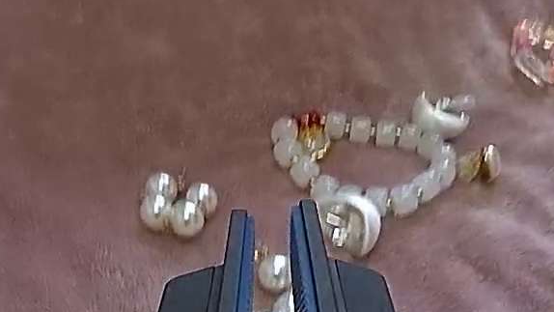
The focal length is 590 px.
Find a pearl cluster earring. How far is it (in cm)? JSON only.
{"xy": [172, 205], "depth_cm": 20.4}
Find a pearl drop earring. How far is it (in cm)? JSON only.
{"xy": [270, 302], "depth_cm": 17.8}
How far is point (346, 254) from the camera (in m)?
0.193
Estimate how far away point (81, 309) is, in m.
0.172
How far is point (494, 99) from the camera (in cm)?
25.0
